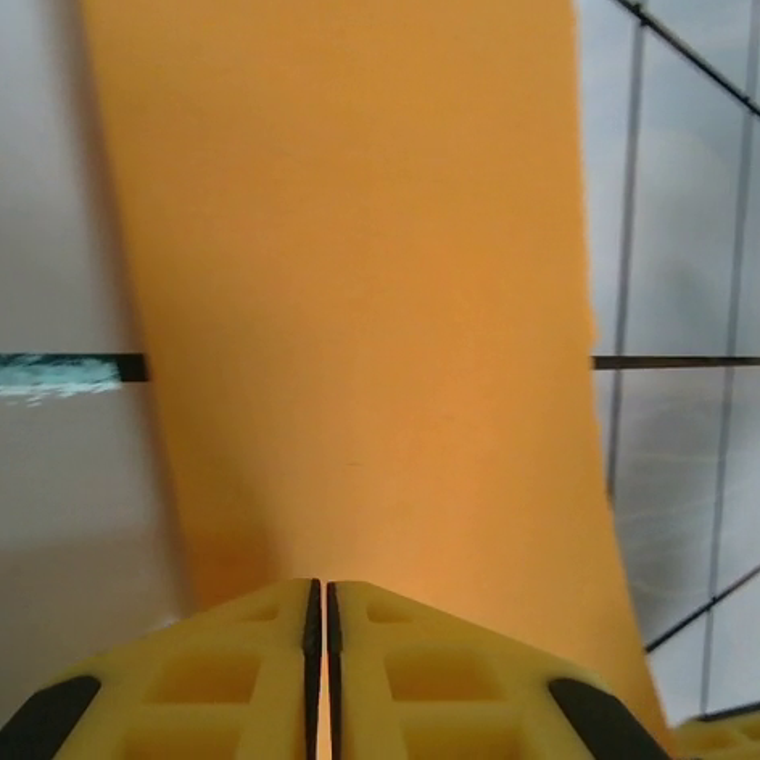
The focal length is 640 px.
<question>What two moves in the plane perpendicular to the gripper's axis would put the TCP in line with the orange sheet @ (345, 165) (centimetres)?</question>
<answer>Right by 0.3 centimetres / up by 5.6 centimetres</answer>
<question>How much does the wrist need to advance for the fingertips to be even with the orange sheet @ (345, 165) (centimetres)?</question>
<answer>4.7 centimetres</answer>
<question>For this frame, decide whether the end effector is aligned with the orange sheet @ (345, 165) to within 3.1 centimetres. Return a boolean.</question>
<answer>False</answer>
